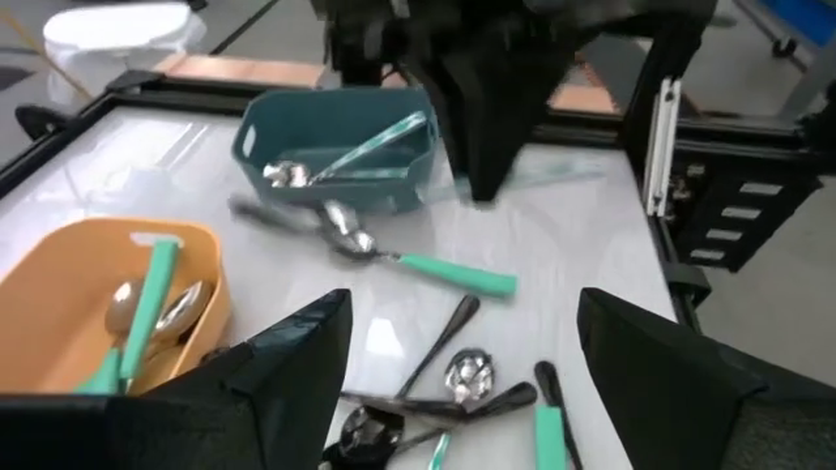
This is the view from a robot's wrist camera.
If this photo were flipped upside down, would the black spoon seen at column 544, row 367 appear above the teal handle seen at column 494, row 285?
Yes
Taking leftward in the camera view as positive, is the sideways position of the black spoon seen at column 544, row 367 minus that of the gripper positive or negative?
Negative
